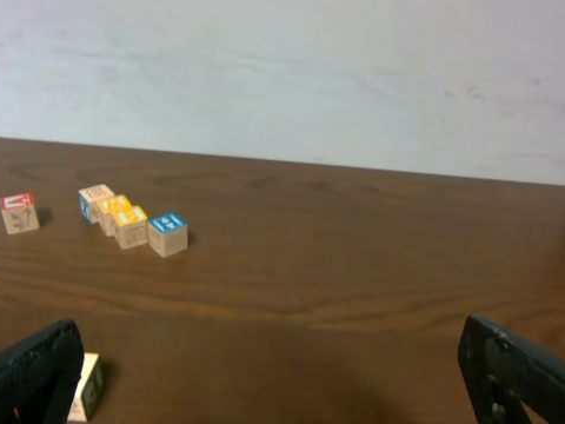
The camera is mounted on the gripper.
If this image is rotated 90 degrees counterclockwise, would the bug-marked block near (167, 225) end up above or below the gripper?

below

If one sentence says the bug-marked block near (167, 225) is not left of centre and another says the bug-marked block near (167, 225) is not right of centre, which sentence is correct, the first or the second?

the second

